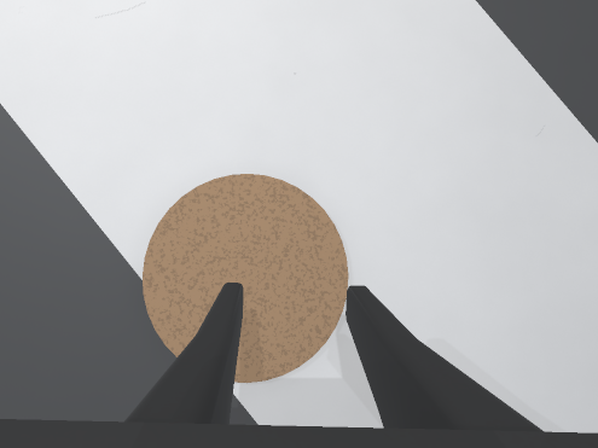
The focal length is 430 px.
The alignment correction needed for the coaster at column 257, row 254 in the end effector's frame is 0.014 m left and 0.001 m up.
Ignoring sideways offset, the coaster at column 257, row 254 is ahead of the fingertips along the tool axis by 0.058 m.
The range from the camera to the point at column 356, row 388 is 0.208 m.
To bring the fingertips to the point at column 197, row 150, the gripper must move 0.045 m left, 0.050 m up and 0.071 m forward.
